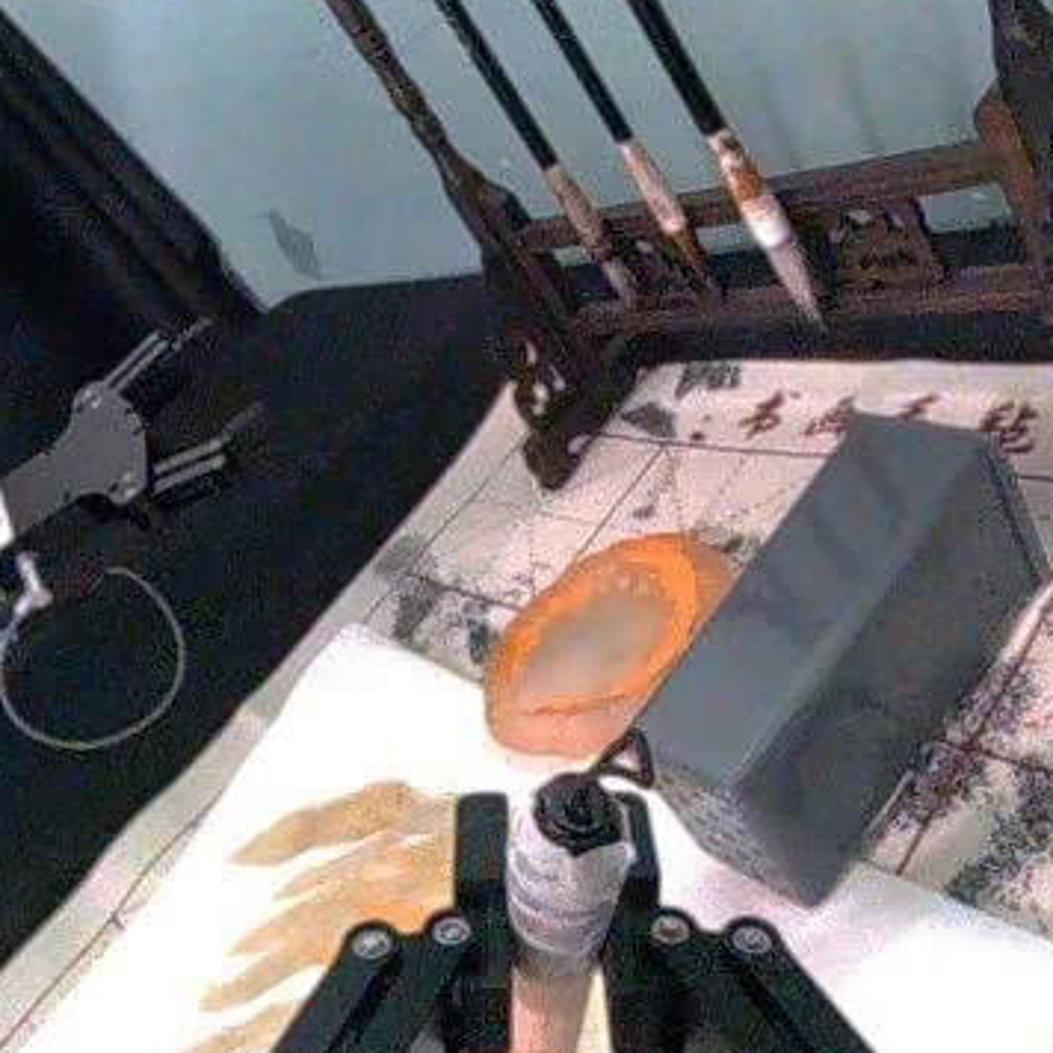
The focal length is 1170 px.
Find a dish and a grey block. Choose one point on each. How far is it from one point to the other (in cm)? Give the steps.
Dish: at (596, 628), depth ≈ 42.4 cm
Grey block: at (862, 637), depth ≈ 29.2 cm
Difference in the image plane ≈ 5.9 cm
Depth difference = 42.4 − 29.2 = 13.2 cm
Straight-line distance = √(difference in the image plane² + depth difference²) = √(5.9² + 13.2²) = 14.5 cm
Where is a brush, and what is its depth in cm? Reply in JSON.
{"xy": [572, 856], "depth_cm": 13.2}
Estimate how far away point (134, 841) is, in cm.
53.1
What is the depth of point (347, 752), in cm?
46.9
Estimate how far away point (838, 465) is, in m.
0.334
